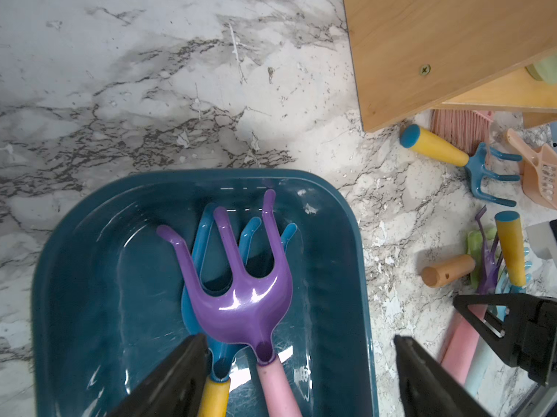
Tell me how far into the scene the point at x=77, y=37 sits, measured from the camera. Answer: 171 mm.
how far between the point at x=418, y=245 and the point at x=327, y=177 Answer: 142 mm.
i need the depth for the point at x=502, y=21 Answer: 144 mm.
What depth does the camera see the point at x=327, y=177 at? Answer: 234 mm.
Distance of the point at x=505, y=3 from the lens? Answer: 142 mm.
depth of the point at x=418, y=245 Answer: 276 mm.
